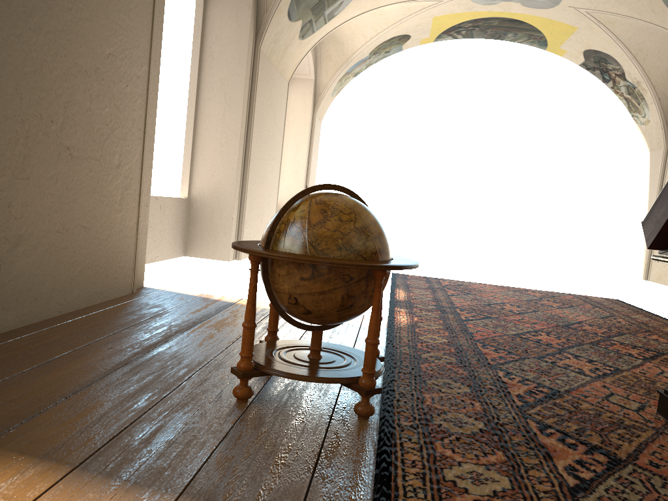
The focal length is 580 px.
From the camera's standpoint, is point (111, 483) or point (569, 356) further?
point (569, 356)

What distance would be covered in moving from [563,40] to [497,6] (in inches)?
118

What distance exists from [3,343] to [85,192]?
1814 millimetres

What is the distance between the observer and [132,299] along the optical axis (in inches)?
258

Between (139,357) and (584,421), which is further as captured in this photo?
(139,357)

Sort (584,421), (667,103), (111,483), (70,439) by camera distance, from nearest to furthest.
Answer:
(111,483) < (70,439) < (584,421) < (667,103)

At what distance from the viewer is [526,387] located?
4.63 m

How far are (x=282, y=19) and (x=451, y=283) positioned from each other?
6.29m

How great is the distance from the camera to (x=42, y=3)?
467 centimetres

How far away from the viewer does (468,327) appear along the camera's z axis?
6936 mm

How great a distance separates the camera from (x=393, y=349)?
5402 mm

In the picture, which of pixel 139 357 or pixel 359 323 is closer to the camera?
pixel 139 357

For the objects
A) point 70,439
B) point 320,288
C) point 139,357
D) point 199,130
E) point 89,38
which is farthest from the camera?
point 199,130

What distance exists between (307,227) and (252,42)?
28.2 feet

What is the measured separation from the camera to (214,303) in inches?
269

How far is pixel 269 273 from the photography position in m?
3.70

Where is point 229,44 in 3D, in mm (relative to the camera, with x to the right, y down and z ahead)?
(-1961, -4109, 10899)

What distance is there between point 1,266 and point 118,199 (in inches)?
75.9

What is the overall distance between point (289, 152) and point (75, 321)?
14219 millimetres

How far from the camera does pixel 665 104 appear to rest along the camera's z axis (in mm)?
17541

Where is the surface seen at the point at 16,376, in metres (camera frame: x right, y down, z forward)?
(-2.03, 0.73, 3.69)

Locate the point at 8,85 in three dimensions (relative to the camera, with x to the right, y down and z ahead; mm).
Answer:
(-2473, -1343, 4390)

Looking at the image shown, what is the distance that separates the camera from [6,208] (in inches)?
178
